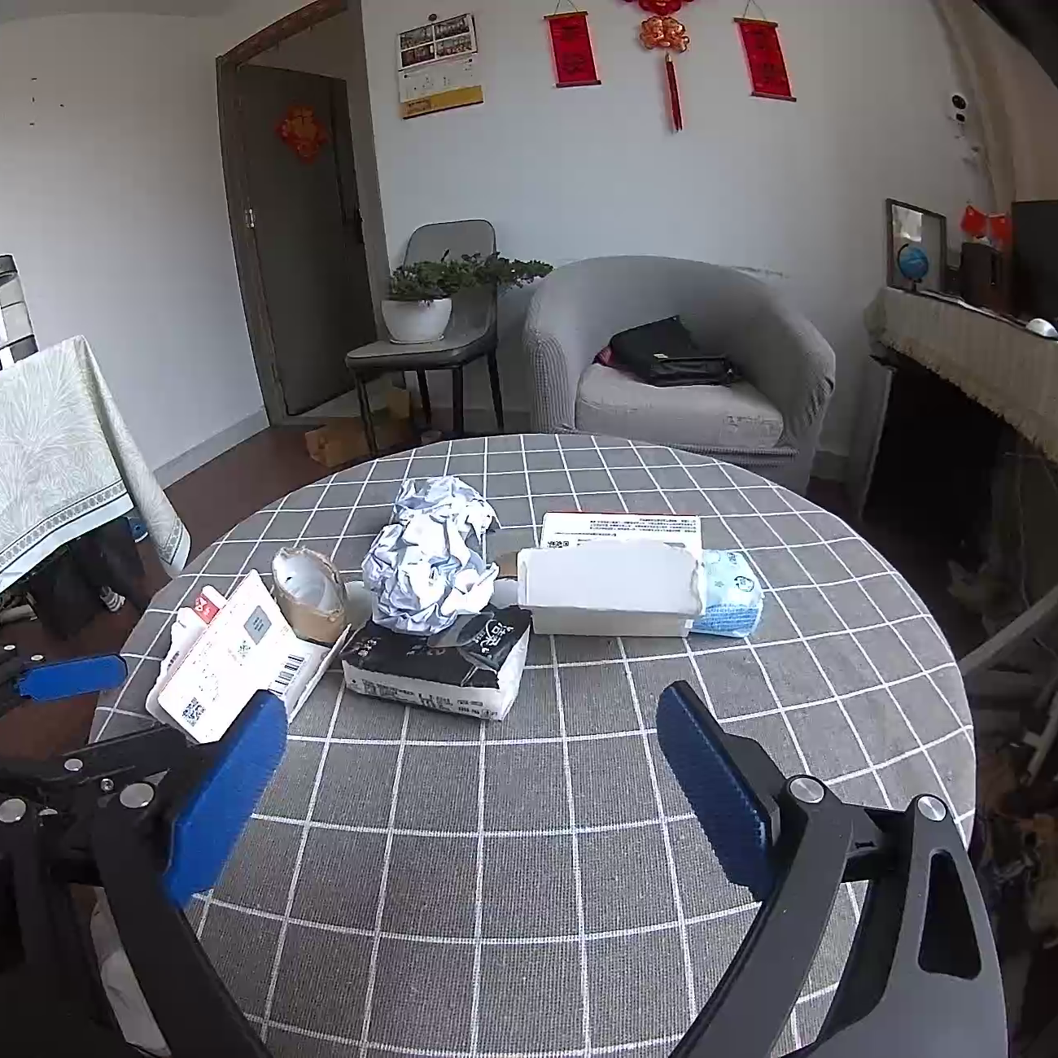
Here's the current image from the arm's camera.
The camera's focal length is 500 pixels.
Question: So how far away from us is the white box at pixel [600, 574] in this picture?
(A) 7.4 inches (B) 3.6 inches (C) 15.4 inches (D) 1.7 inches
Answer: A

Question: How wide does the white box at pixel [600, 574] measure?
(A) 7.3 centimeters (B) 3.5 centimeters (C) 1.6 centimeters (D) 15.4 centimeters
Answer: A

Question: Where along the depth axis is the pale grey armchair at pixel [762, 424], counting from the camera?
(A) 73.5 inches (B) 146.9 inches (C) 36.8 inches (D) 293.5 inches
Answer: C

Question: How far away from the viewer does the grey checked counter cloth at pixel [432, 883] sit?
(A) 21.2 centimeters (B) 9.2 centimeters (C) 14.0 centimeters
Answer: C

